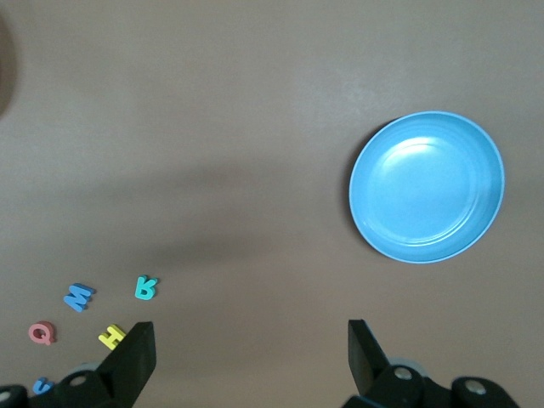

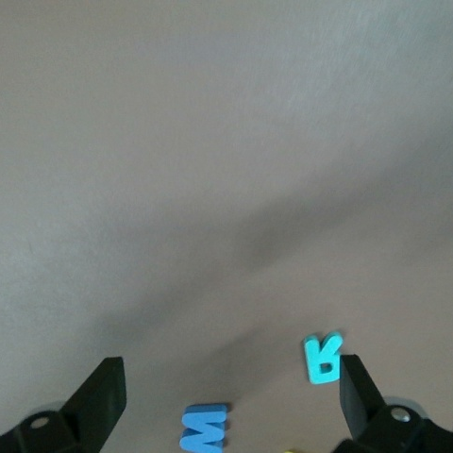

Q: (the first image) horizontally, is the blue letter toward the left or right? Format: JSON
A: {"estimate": "left"}
